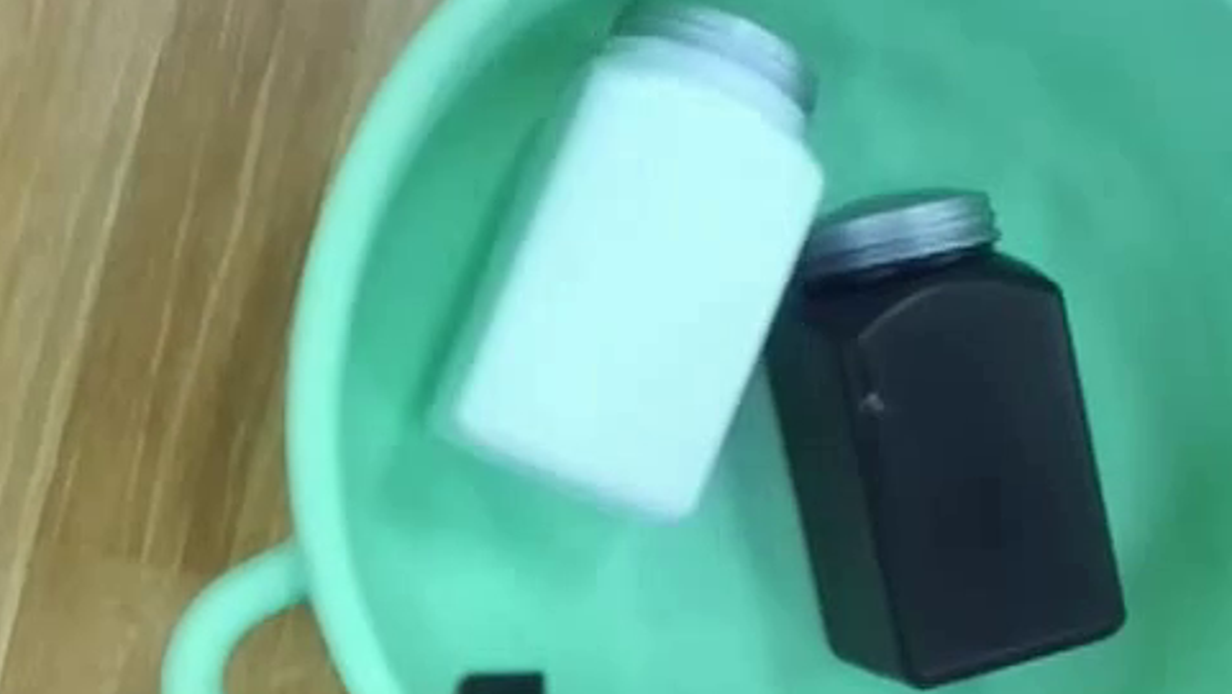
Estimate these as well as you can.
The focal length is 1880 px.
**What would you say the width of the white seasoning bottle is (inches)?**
Just about 1.4 in.

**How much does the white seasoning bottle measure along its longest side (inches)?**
That's around 2.8 in.

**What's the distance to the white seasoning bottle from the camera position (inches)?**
I'd estimate 9.9 in.

